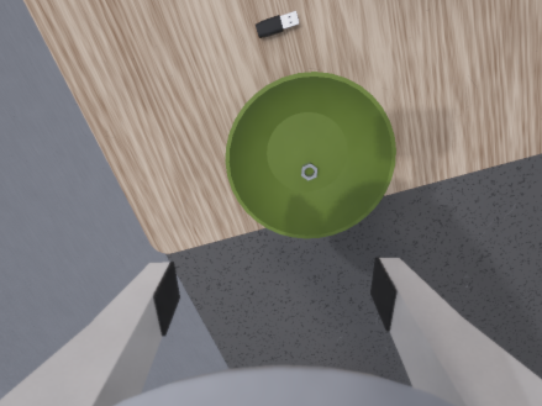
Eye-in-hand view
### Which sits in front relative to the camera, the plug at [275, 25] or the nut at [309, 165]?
That's the plug.

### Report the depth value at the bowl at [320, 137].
I'd estimate 0.263 meters.

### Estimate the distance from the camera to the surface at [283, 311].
I'd estimate 0.337 meters.

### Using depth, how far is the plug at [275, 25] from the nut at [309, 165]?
roughly 0.106 meters

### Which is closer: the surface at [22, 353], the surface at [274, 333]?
The surface at [274, 333], by the look of it.

